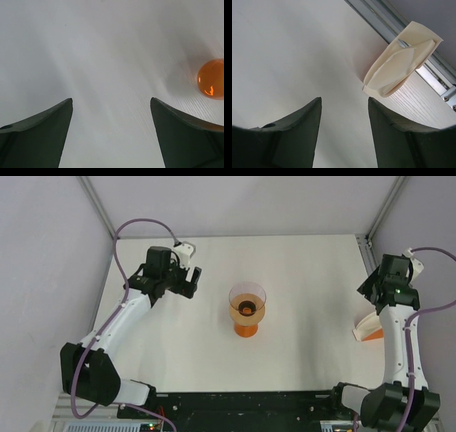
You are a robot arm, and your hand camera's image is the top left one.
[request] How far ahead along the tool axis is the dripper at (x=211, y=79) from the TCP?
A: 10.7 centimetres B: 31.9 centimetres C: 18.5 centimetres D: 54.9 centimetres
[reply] A
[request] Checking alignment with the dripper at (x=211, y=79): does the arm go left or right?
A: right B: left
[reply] A
